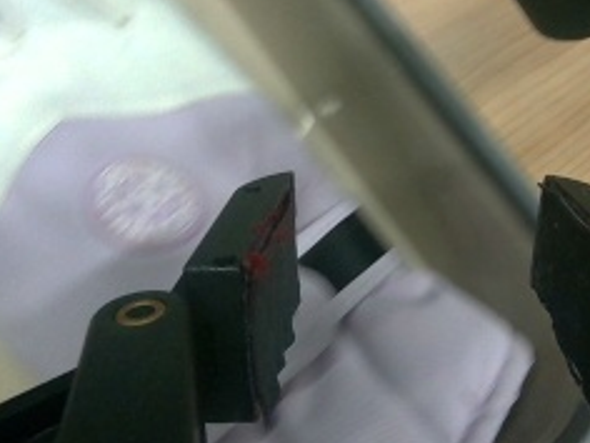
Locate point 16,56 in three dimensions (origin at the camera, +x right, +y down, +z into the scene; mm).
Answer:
(-78, -47, 164)

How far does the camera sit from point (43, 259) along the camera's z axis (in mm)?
144

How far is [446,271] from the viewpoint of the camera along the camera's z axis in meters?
0.205

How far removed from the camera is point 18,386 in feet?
0.679

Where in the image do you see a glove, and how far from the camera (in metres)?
[66, 151], 0.155 metres

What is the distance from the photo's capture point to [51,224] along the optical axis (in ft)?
0.479

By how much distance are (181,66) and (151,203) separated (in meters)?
0.049

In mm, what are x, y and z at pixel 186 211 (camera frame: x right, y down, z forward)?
(-29, -3, 155)

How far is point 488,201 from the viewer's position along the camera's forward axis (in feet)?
0.525

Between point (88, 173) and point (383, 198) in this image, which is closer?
point (88, 173)

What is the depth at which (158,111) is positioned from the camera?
0.168m

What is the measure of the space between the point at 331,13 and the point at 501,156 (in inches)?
3.07

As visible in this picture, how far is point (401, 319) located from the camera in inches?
6.01

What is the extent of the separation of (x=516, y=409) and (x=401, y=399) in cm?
3.3

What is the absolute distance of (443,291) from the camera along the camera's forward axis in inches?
6.20

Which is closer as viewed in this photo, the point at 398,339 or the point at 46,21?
the point at 398,339

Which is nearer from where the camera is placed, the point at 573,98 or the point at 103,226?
the point at 103,226

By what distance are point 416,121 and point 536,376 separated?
0.282ft
